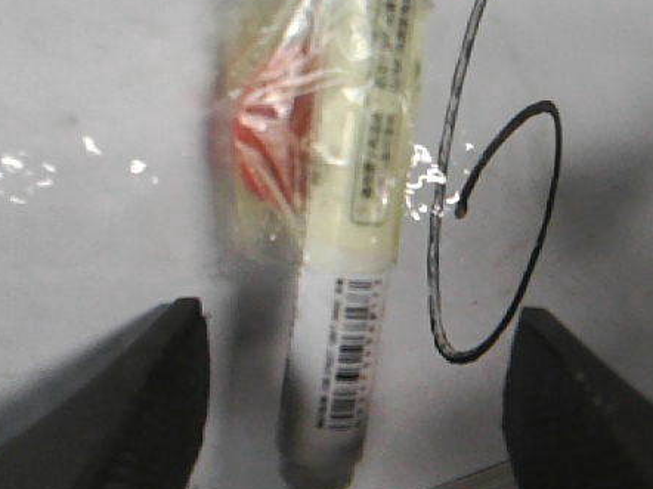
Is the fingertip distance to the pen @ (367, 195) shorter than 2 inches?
yes
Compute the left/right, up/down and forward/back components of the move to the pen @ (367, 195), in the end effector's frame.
right: 0.1 inches, up: 1.0 inches, forward: 0.3 inches
